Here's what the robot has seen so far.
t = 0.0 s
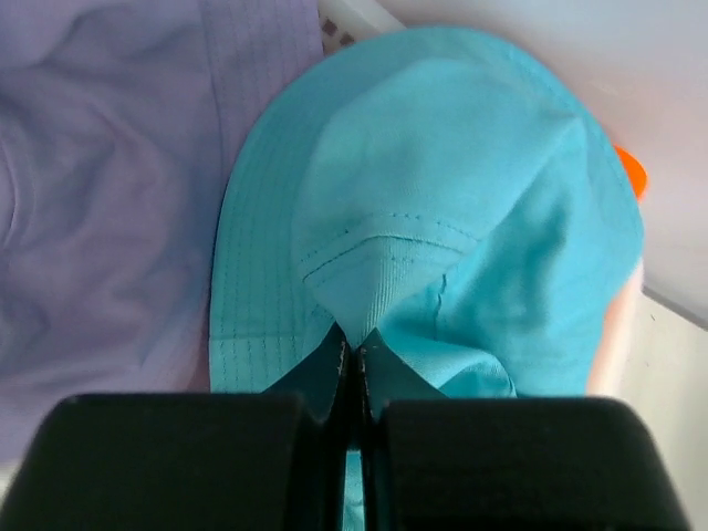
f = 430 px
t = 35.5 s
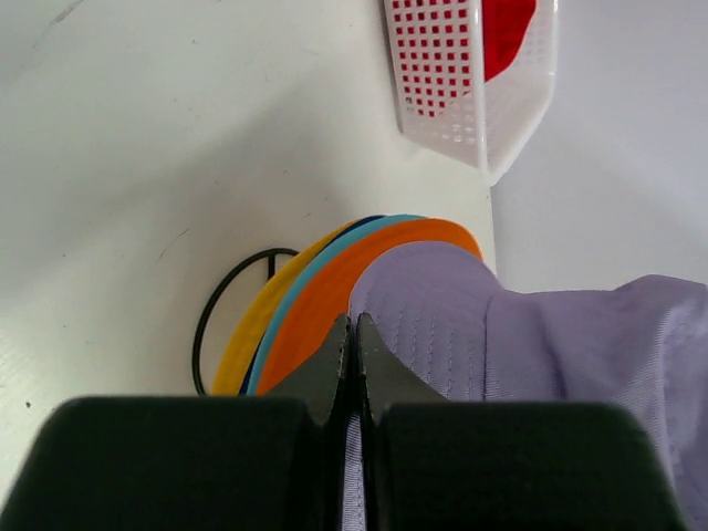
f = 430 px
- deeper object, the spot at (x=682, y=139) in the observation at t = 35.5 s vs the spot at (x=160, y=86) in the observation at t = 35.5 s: the spot at (x=682, y=139) in the observation at t = 35.5 s
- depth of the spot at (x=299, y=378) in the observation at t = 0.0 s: 3.5 inches
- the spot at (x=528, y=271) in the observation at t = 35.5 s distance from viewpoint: 33.6 inches
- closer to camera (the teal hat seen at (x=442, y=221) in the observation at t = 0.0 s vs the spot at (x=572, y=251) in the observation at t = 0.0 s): the teal hat seen at (x=442, y=221) in the observation at t = 0.0 s
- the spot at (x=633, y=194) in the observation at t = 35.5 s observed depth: 24.9 inches
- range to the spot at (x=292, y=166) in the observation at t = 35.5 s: 13.3 inches
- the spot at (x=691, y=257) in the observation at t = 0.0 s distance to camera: 14.4 inches
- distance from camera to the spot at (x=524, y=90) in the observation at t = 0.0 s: 6.1 inches
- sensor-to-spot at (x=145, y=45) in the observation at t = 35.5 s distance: 8.9 inches
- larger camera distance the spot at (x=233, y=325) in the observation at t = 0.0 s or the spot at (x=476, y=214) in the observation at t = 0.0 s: the spot at (x=233, y=325) in the observation at t = 0.0 s
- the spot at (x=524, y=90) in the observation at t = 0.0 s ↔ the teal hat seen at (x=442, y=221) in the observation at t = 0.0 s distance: 2.5 inches
